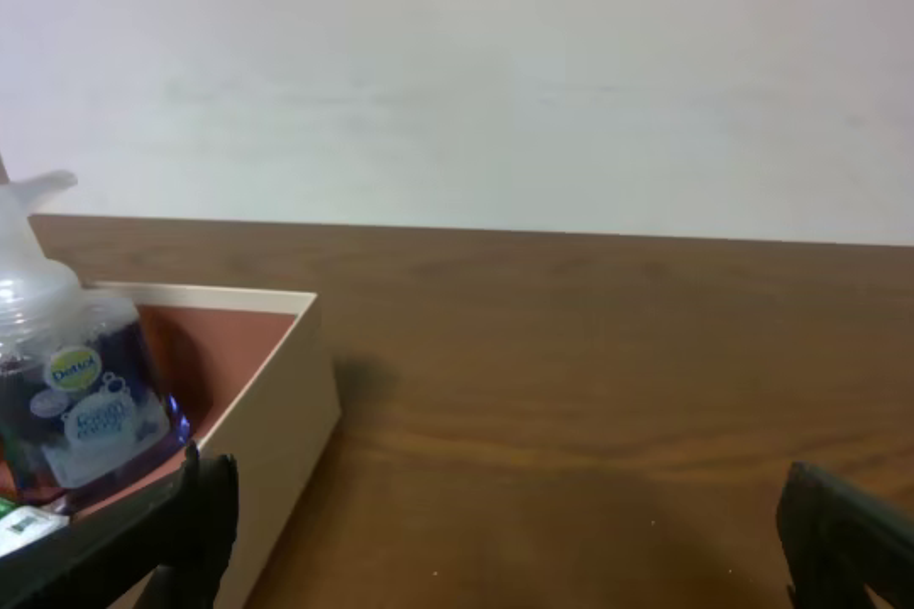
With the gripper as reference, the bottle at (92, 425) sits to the left.
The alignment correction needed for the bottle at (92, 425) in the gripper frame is 21.0 centimeters to the left and 10.0 centimeters down.
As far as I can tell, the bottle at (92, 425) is 27.4 centimeters from the camera.
